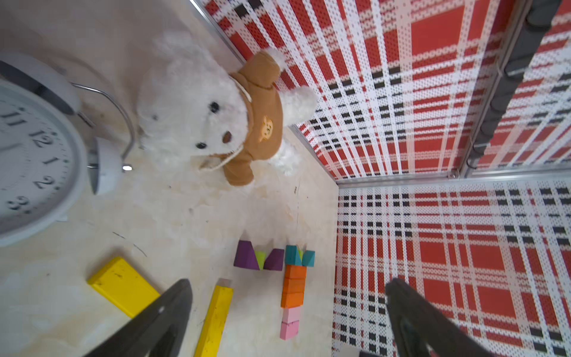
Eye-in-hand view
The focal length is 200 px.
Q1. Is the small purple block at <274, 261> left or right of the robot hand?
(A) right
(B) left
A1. B

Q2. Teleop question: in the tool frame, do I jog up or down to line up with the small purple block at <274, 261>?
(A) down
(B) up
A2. A

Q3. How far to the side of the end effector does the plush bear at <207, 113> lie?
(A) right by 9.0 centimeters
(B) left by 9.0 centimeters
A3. B

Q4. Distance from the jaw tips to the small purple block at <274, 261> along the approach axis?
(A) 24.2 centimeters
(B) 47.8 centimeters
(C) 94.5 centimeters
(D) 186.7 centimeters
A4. A

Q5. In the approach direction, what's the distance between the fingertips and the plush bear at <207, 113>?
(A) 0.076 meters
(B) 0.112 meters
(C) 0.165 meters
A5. C

